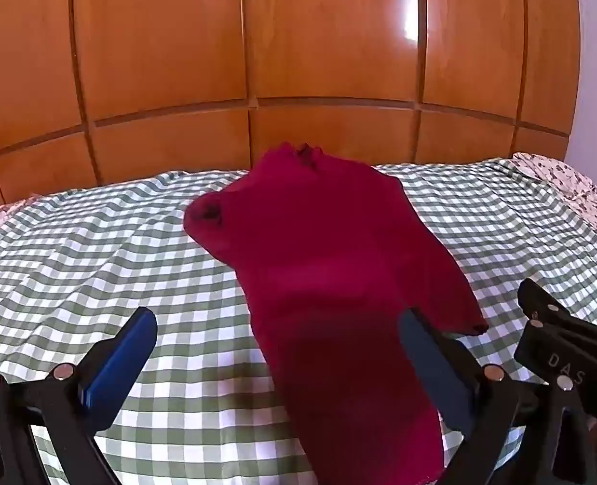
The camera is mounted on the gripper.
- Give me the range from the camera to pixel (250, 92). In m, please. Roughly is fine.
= 0.51
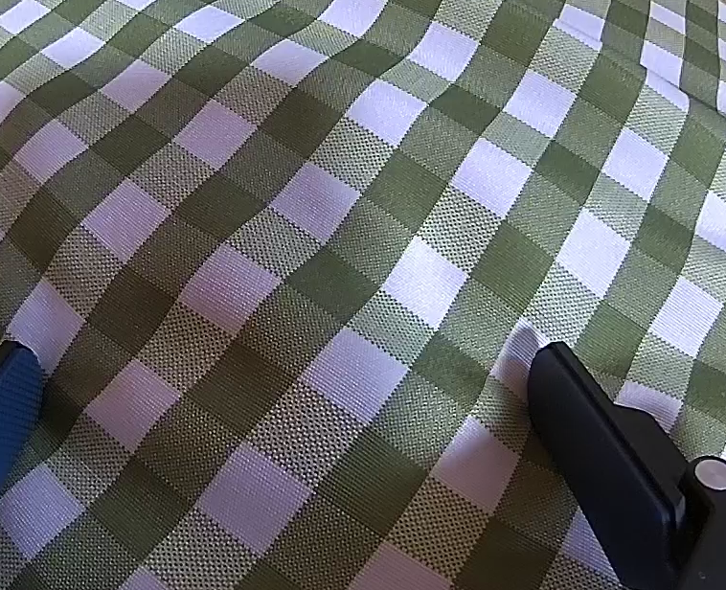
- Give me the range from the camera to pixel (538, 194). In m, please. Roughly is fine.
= 0.13
